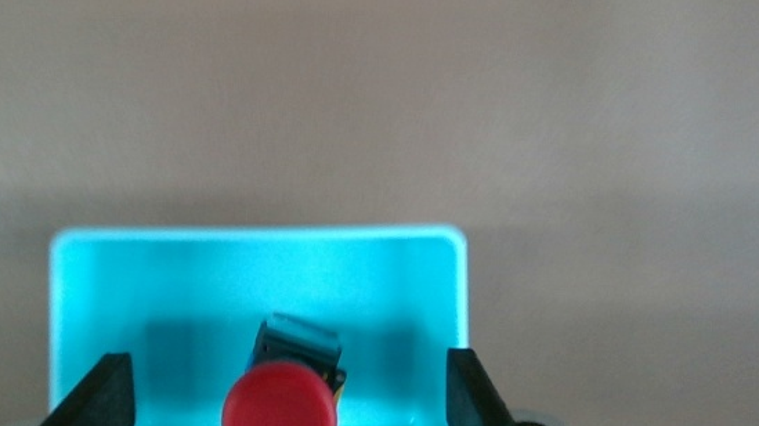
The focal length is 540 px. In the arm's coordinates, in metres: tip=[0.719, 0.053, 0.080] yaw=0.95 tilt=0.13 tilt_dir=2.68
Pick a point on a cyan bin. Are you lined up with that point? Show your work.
Cyan bin: pixel (101, 280)
Where the gripper would land: (309, 299)
Offset right in the picture ≈ -0.079 m
Offset up in the picture ≈ 0.018 m
Picture right, in the arm's axes = (cos(yaw), sin(yaw)) = (cos(0.95), sin(0.95)) = (0.582, 0.813)
Picture up, in the arm's axes = (-sin(yaw), cos(yaw)) = (-0.813, 0.582)
Move = offset right × picture right + offset up × picture up = -0.079 × (0.582, 0.813) + 0.018 × (-0.813, 0.582) = (-0.061, -0.054) m
New position = tip + move = (0.719, 0.053) + (-0.061, -0.054) = (0.658, -0.001) m
Distance to move = √((-0.061)² + (-0.054)²) = 0.081 m
Lined up (within 0.02 m)? 0.081 ≥ 0.02, so no
